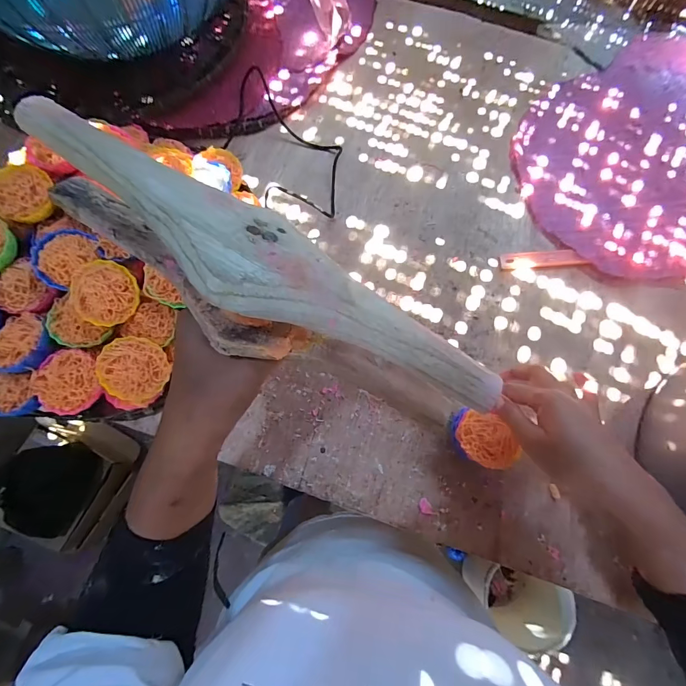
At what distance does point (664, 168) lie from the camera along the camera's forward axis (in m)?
0.51

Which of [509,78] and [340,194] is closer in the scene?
[340,194]

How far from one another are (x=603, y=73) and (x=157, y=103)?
2.024 ft

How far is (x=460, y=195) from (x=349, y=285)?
37.8 cm

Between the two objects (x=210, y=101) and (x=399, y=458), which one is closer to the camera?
(x=399, y=458)

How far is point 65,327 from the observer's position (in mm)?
355

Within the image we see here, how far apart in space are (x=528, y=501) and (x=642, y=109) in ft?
1.83

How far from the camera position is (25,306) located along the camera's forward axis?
356mm

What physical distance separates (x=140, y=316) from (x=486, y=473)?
39.7 cm

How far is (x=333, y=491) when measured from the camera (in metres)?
0.39

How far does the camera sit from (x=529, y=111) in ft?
1.72

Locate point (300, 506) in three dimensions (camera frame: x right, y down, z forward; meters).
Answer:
(-0.134, 0.517, 1.168)

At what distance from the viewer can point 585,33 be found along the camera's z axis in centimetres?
57.6

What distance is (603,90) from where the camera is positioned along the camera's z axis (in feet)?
1.75

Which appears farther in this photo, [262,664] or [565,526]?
[565,526]

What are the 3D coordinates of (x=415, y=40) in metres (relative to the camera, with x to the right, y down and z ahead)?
(0.106, -0.442, 0.547)

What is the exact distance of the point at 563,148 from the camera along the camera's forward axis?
0.51 m

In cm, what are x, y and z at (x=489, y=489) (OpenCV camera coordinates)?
(16.0, 16.0, 40.5)

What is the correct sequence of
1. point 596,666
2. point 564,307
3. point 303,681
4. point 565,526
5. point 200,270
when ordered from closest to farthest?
point 200,270
point 303,681
point 565,526
point 564,307
point 596,666

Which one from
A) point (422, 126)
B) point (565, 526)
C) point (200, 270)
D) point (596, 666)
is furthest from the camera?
point (596, 666)

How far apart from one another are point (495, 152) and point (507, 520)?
18.22 inches

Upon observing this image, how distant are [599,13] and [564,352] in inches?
22.48

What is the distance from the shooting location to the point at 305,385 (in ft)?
1.38
